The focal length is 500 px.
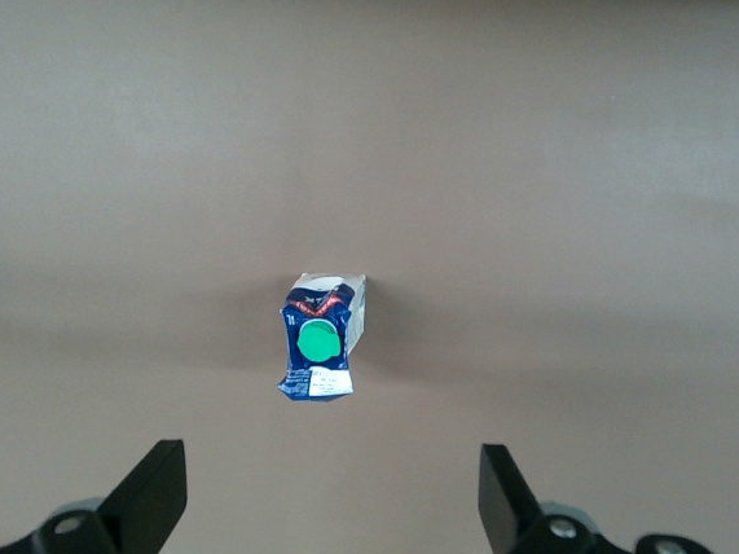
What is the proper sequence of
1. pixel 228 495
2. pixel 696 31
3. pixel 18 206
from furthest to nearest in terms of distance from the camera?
pixel 228 495 → pixel 18 206 → pixel 696 31

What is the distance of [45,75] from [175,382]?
383 mm

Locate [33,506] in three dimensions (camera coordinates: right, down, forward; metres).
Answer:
(-0.437, 0.299, 0.648)

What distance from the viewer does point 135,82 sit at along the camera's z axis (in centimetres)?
55.7

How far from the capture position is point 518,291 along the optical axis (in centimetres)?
58.5

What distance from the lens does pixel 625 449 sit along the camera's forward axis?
61.4 cm

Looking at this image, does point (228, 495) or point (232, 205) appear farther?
point (228, 495)

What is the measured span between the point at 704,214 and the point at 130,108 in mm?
663

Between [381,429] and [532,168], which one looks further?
[381,429]

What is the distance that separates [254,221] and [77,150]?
219 millimetres

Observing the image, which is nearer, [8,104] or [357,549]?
[8,104]

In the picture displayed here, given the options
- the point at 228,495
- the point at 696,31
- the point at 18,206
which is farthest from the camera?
the point at 228,495

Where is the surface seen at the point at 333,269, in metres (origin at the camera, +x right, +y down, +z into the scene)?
(-0.042, -0.008, 0.587)

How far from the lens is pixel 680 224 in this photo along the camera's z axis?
566mm

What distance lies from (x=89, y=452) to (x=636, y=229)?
0.719m

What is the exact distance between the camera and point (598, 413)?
60.7 centimetres

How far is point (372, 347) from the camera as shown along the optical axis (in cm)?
60.1

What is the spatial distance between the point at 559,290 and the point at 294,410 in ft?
1.147

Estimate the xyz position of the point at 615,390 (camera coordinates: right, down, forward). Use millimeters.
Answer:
(297, 137, 601)

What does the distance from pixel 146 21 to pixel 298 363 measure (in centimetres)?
42.1

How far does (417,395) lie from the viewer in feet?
2.000

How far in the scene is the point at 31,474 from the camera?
64.0 centimetres

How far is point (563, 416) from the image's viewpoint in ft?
1.998
